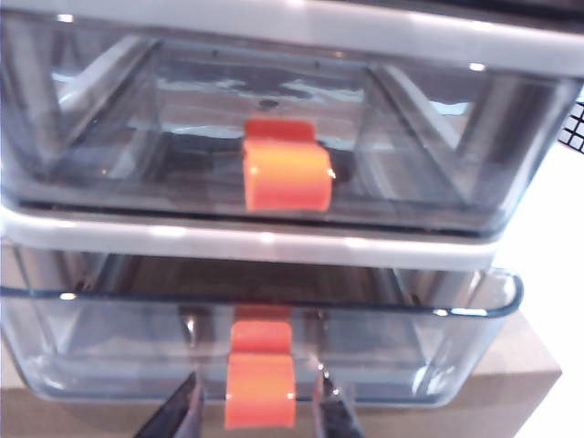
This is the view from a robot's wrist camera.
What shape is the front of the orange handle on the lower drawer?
It is roughly rectangular.
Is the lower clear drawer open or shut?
The lower drawer is pulled open.
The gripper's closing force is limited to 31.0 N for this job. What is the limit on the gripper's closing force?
31.0 N
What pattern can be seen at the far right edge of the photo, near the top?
There is a grid of dark lines on a white background.
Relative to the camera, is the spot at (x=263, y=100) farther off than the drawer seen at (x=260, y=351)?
No
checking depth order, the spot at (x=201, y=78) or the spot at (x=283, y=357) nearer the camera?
The spot at (x=201, y=78)
